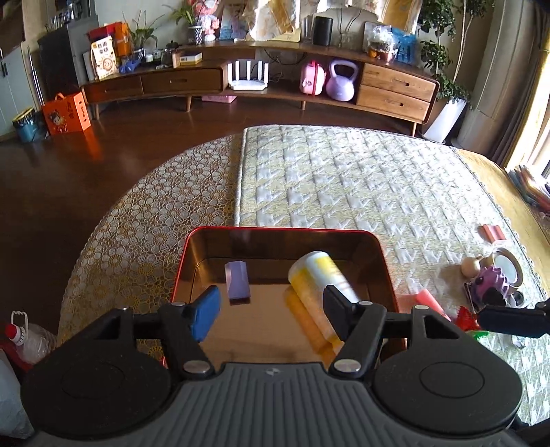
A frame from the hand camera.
Operator: How far off is the spot at pixel (387, 143) from the white-and-yellow can located at (321, 275)? Answer in cm. Round it. Just the number.
Robot: 40
Operator: What's the depth of the lilac block located at (237, 281) in this frame? Answer in cm. Round it. Just the number.
Robot: 24
Operator: What's the length of the vector from the spot at pixel (394, 215) to the lilac block located at (237, 281)? Answer in cm. Round it. Just the number.
Robot: 24
Operator: Need to know if the spot at pixel (394, 215) is further from the camera than the white-and-yellow can located at (321, 275).
Robot: yes
Operator: Checking: how far is the spot at pixel (423, 324) from my camera right now? Answer in cm. Round it. Just the number.
Robot: 7
Operator: camera distance: the spot at pixel (353, 342) less than the spot at pixel (155, 160)?
Robot: yes
